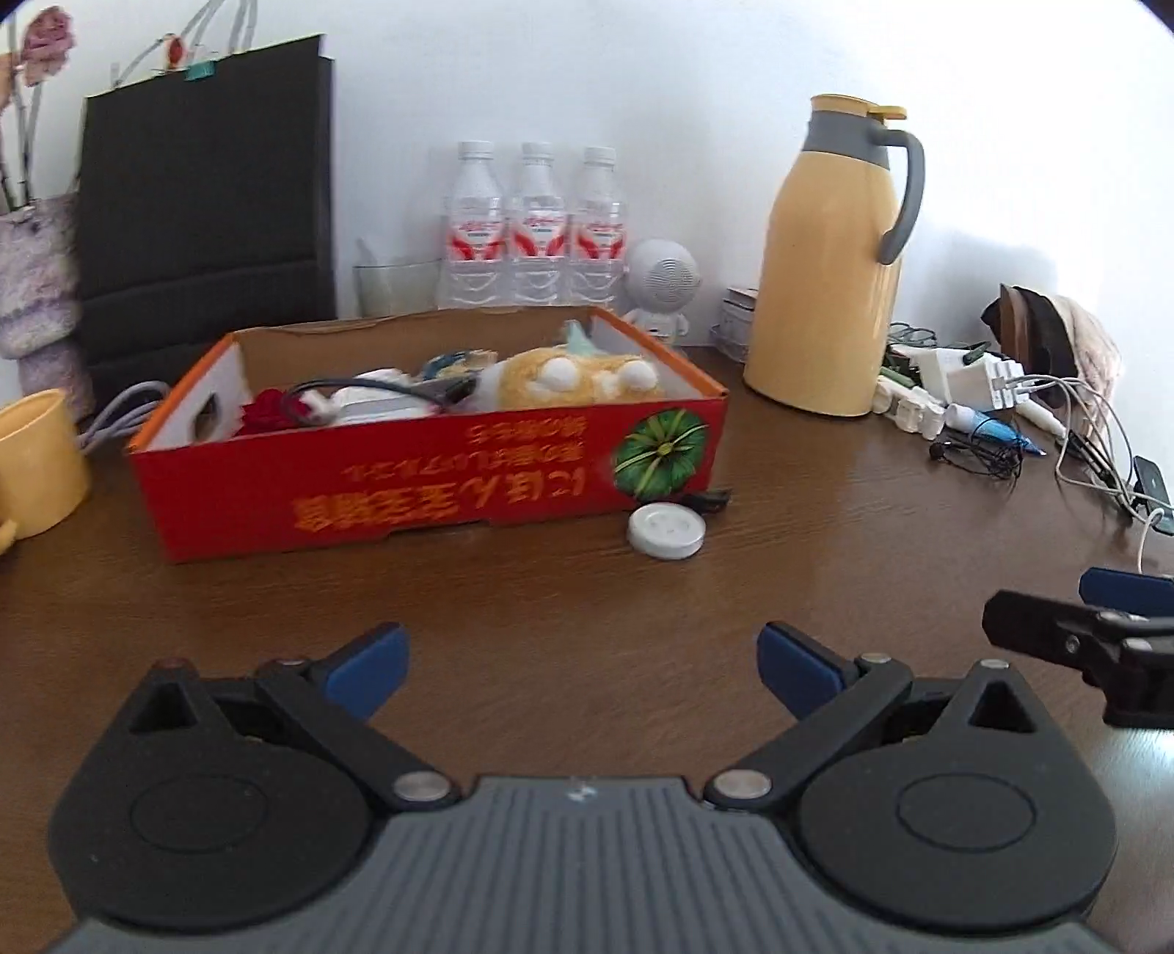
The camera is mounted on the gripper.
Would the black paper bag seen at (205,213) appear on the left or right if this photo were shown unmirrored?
Left
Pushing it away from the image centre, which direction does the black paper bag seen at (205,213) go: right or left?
Left
